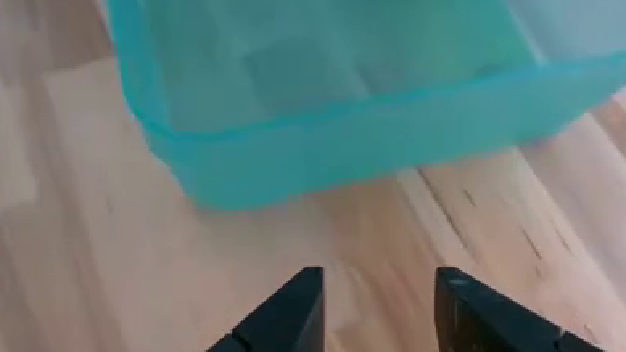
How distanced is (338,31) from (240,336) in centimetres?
18.7

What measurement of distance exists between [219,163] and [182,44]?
92 millimetres

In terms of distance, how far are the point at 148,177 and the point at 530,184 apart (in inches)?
5.98

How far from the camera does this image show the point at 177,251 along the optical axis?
0.184 metres

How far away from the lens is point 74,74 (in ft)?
0.692

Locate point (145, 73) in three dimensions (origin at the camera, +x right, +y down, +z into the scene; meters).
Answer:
(-0.068, -0.042, 0.215)

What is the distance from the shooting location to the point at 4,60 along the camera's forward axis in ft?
0.689

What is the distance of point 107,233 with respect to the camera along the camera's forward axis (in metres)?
0.184

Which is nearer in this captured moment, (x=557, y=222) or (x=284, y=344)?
(x=284, y=344)

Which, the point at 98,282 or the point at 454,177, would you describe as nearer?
the point at 98,282

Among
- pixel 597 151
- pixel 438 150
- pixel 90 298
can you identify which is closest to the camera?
pixel 90 298

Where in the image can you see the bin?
[375,100]

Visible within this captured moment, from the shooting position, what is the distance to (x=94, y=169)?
194 millimetres

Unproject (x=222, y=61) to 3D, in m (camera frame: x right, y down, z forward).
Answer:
(-0.038, -0.048, 0.221)

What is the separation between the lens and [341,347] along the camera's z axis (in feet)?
0.576

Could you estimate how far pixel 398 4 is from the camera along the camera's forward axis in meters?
0.249

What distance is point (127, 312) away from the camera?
0.568 feet

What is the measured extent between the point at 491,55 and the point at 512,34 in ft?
0.062
